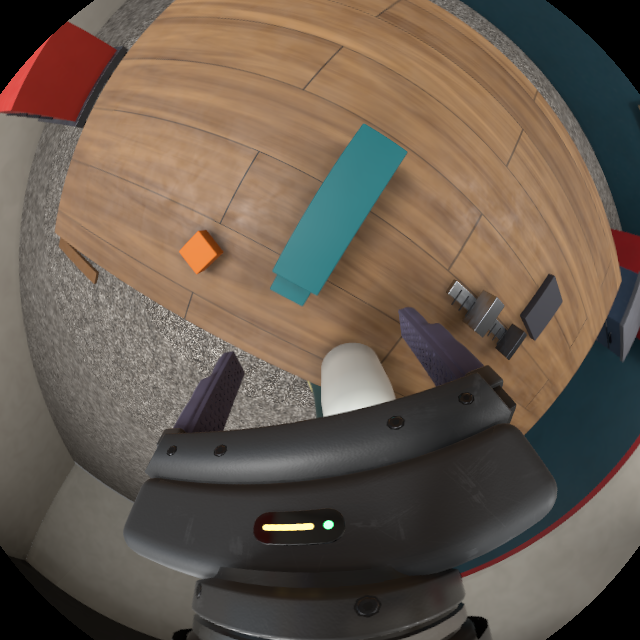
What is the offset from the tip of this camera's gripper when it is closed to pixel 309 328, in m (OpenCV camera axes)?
(-0.016, -0.001, 0.254)

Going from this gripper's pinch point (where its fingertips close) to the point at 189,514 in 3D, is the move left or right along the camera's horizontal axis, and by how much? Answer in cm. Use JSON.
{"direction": "left", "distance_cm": 3.0}

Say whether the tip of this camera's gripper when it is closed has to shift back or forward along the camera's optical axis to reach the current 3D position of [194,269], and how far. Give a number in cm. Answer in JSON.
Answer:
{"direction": "forward", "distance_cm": 17.6}

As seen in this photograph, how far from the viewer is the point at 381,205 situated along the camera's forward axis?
326 mm

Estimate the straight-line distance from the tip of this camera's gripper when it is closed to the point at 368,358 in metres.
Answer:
0.236

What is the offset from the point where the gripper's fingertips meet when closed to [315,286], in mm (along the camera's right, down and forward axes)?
(-4, -57, 138)

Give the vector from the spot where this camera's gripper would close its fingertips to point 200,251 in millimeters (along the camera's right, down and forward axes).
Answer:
(-180, -120, 165)

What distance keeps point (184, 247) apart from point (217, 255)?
0.189 ft

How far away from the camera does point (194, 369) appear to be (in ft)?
4.762

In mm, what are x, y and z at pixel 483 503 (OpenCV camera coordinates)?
(30, 34, 27)

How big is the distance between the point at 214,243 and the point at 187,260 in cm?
5.1

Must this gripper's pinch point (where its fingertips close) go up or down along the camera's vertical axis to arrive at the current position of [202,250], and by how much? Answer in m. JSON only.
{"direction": "up", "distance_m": 0.121}

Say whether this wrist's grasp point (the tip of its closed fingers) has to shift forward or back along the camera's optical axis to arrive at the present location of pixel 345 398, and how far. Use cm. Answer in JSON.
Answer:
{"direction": "forward", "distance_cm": 14.4}

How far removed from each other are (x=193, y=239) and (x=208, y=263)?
4.5cm

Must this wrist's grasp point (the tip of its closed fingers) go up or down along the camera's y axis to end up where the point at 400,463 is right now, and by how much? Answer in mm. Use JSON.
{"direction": "down", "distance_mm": 17}

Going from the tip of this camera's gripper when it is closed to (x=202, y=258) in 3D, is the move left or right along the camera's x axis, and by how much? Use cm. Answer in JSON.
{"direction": "left", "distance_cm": 17.8}

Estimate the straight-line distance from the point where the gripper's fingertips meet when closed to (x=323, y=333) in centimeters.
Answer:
25.9

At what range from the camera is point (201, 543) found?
0.030m

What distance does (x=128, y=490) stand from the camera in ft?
8.864

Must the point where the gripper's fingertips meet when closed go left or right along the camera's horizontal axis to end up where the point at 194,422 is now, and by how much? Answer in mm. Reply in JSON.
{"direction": "left", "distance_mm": 56}
